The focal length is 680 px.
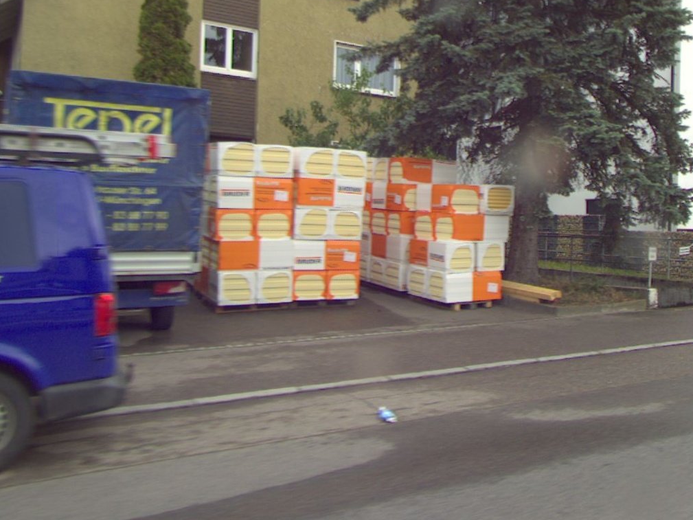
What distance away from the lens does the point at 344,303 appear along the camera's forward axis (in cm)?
1139

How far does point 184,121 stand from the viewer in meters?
8.07

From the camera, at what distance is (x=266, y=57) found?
18.3 metres

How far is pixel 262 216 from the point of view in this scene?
10.8 meters

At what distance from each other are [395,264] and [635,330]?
4653 millimetres

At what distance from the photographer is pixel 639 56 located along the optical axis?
42.1 ft

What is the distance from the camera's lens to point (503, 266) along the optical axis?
13.0 metres

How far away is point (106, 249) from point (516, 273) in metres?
9.41

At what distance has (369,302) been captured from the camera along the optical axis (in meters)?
11.3

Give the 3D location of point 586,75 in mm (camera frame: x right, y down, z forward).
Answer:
(3980, -2939, 10825)

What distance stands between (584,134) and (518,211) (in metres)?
1.86

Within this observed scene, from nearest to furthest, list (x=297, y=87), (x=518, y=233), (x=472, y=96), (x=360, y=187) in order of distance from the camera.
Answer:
(x=472, y=96) → (x=360, y=187) → (x=518, y=233) → (x=297, y=87)

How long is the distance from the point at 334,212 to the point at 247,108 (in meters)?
7.91

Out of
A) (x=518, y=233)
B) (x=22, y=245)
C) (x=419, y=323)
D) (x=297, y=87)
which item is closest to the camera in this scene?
(x=22, y=245)

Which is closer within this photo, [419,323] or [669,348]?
[669,348]

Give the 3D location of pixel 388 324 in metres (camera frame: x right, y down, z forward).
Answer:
(0.59, 0.85, 9.42)

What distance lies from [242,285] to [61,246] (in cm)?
622

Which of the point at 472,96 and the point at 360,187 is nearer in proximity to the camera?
the point at 472,96

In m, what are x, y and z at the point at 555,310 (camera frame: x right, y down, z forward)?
(3.40, 0.78, 10.89)

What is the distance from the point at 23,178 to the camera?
452cm

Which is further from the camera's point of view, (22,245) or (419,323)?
(419,323)

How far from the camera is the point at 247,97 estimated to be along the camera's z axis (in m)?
18.1

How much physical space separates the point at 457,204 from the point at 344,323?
3244 mm
